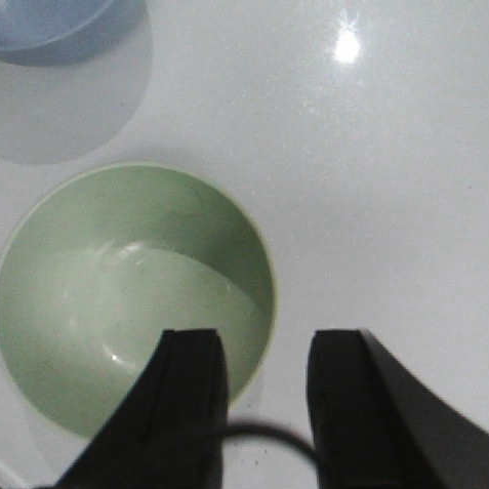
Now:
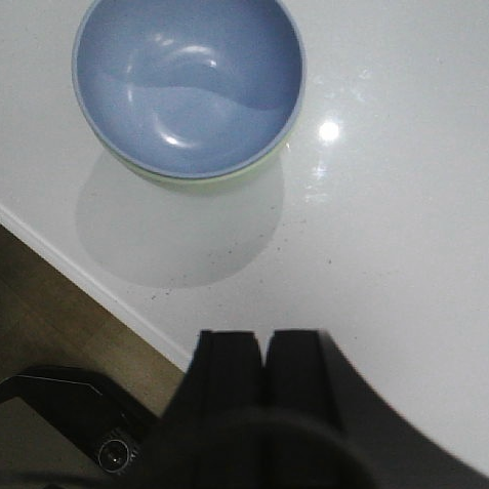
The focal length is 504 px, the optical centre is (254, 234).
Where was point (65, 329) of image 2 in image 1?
hidden
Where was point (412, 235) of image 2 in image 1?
hidden
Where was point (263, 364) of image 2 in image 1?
on the gripper
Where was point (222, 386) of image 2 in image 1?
on the gripper
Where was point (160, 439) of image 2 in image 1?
on the gripper
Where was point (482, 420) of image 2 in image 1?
out of view
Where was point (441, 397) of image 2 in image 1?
out of view
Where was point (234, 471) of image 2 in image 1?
on the gripper
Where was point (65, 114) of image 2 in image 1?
out of view
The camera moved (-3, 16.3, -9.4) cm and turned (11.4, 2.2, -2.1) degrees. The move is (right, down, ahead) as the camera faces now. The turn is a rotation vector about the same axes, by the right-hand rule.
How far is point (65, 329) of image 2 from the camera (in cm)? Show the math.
Match in image 1: hidden, so can't triangulate
Depth ≈ 103.9 cm
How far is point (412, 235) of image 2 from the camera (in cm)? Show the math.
Match in image 1: hidden, so can't triangulate
Depth ≈ 33.8 cm
